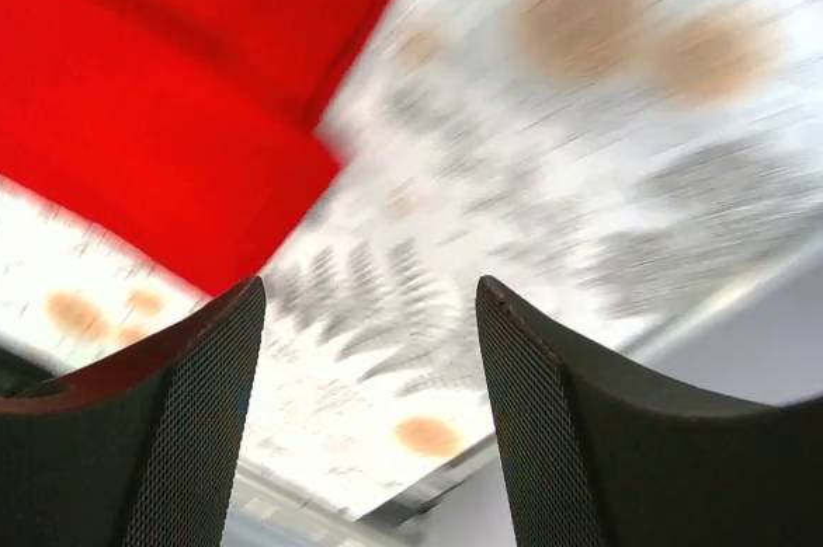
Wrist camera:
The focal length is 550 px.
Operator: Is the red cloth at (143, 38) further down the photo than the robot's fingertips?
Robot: No.
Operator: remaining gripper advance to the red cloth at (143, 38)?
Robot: 10.4 centimetres more.
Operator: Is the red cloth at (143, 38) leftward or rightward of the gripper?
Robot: Confirmed: left.
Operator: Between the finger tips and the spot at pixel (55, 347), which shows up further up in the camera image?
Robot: In the camera image, the finger tips appear further up.
